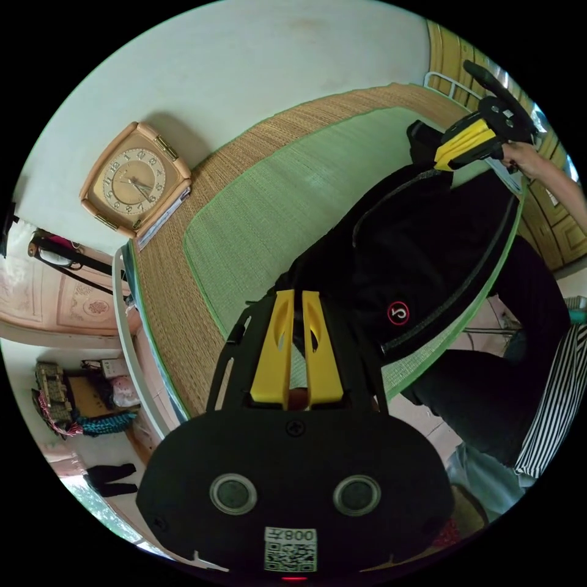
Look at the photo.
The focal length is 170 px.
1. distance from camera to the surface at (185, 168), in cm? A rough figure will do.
38 centimetres
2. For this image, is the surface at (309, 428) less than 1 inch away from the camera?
No
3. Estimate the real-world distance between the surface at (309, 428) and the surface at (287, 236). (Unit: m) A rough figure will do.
0.34 metres
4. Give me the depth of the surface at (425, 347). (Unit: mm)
250 millimetres
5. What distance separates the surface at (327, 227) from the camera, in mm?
325 millimetres
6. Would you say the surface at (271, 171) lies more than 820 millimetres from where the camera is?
No
